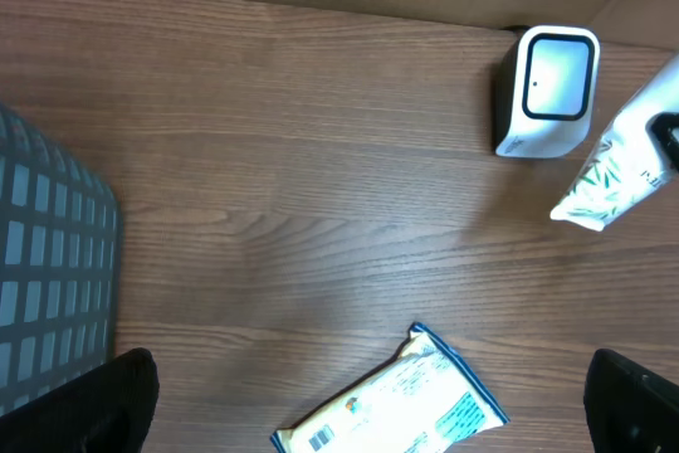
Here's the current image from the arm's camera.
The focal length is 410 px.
The vertical direction in the picture that takes the white barcode scanner at <547, 69> to the grey plastic basket at <39, 206> is down.
The horizontal direction the white barcode scanner at <547, 69> must move in the image to reach the grey plastic basket at <39, 206> is left.
In distance from the camera, the grey plastic basket at <39, 206> compared with the white barcode scanner at <547, 69> is closer.
